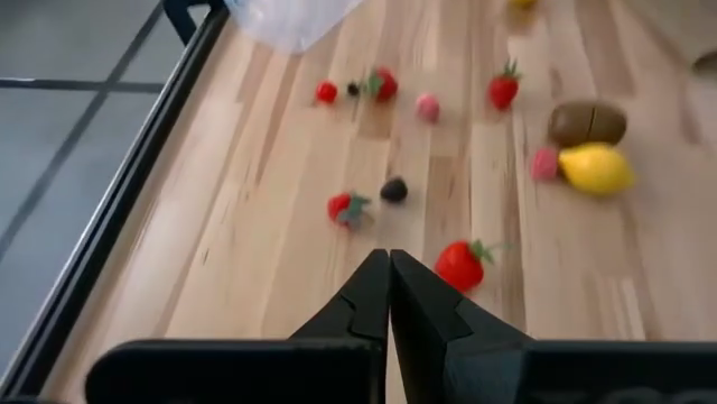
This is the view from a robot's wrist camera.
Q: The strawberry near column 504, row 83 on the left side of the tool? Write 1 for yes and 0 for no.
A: 0
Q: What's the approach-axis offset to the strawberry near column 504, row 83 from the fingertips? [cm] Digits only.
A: 30.6
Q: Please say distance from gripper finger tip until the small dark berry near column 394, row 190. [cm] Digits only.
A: 23.7
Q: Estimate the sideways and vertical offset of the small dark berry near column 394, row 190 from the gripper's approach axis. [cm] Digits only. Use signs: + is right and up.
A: (2.0, -4.8)
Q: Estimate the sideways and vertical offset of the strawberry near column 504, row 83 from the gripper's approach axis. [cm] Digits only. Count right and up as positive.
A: (14.0, 4.6)
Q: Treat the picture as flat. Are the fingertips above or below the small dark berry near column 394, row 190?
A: below
